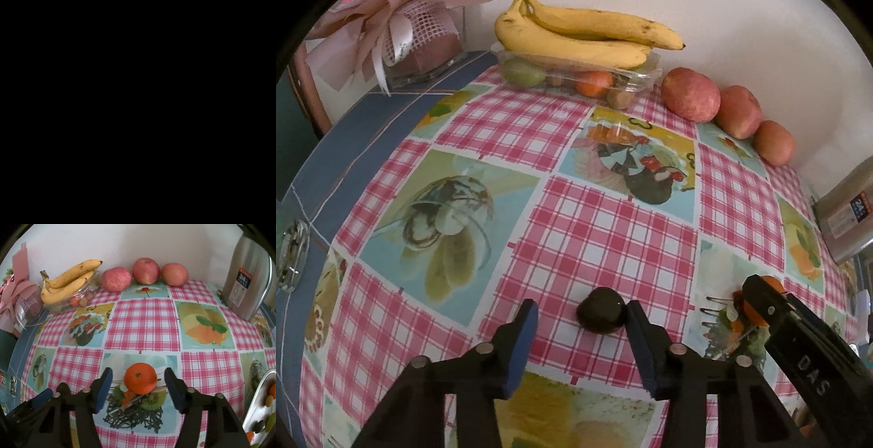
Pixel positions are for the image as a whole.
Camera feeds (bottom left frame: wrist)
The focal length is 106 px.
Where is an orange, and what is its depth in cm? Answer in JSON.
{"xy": [140, 378], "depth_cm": 11.1}
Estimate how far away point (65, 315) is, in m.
0.247
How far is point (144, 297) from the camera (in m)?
0.225
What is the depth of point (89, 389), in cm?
7.3
